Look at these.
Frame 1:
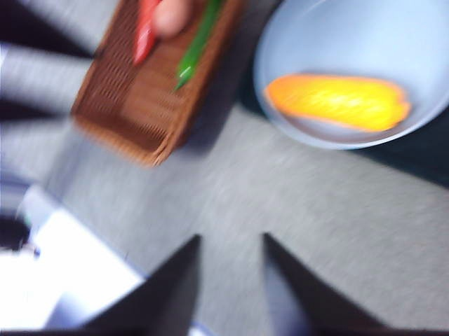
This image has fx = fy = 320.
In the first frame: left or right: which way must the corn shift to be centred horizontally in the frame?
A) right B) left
B
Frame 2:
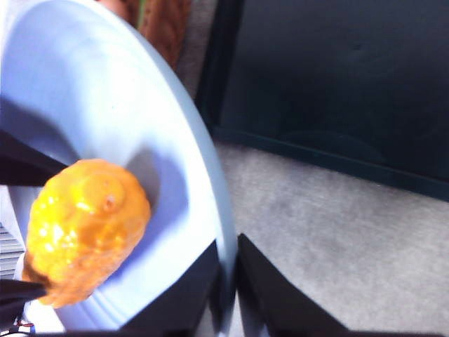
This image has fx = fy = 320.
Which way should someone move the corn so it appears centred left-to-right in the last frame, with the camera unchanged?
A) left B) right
B
